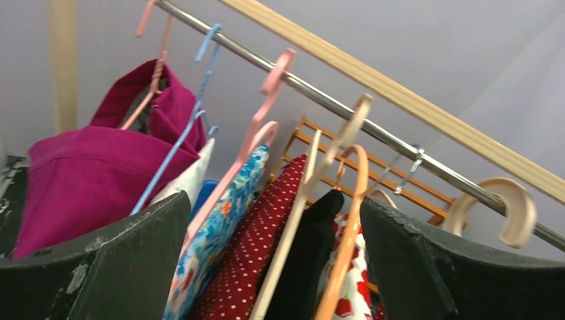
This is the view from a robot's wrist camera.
Relative to the hand, does the wooden strip at pixel 371,79 fall on the left or right?
right
For the red polka-dot garment at pixel 226,300, what's the left/right correction for the gripper (inches)? No need to be exact.
2 inches left
What's the along-axis gap between the gripper tips and the wooden strip at pixel 371,79 (inches)? No need to be exact.
4 inches
